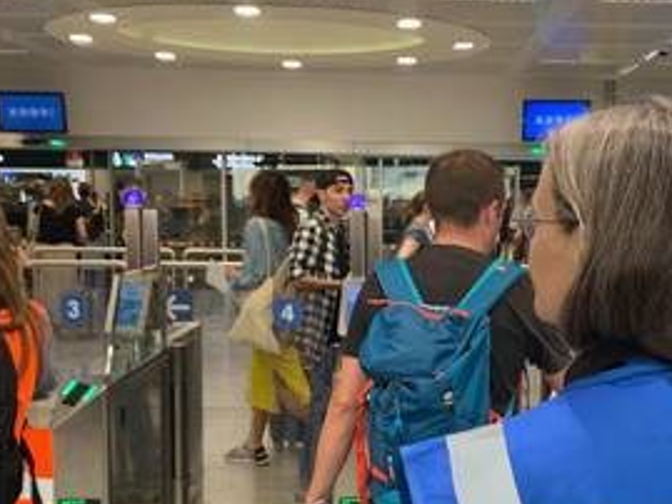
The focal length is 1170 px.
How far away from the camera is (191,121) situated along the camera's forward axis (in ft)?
45.2

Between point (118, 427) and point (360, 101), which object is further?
point (360, 101)

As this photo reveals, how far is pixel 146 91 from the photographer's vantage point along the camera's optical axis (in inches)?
541

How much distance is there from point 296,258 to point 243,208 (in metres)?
9.10

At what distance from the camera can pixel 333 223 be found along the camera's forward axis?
5.30 meters

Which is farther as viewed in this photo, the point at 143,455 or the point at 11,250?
the point at 143,455

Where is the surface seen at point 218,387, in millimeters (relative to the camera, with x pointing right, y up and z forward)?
(-815, -956, 8231)

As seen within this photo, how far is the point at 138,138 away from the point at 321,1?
6.07 meters

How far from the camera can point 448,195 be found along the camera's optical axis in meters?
2.48

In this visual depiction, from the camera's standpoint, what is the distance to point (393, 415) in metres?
2.33

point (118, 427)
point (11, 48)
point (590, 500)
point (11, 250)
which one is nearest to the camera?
point (590, 500)

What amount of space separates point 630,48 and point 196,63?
4.90 meters

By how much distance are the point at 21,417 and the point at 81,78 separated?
472 inches

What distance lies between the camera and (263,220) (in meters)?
5.62

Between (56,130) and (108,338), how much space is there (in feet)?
32.6

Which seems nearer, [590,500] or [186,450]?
[590,500]

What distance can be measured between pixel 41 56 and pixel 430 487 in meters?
12.2

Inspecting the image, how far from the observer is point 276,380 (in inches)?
228

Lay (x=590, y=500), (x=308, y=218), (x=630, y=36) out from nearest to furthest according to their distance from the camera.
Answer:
1. (x=590, y=500)
2. (x=308, y=218)
3. (x=630, y=36)

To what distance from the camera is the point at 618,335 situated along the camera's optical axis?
0.89m

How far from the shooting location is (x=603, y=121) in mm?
943

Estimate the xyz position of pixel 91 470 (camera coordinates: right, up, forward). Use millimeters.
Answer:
(-653, -588, 3170)

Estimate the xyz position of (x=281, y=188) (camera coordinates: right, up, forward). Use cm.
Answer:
(-26, 31, 579)
